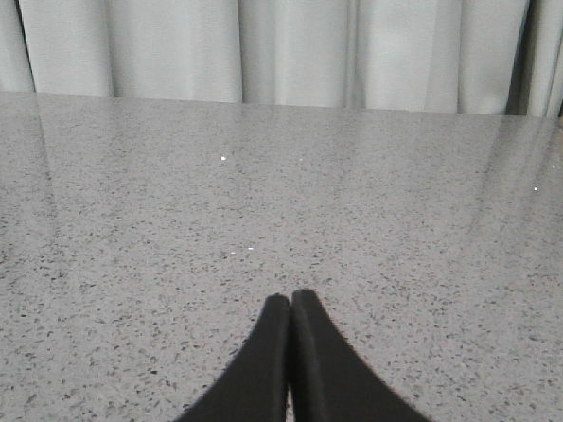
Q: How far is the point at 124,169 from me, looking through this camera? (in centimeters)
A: 38.3 cm.
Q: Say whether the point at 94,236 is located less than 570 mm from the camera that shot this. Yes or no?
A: Yes.
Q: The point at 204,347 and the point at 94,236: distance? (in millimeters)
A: 123 mm.
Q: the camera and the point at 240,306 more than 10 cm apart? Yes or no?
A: Yes.
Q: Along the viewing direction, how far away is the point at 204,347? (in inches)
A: 8.4 in.
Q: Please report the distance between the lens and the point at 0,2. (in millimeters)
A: 592 mm.
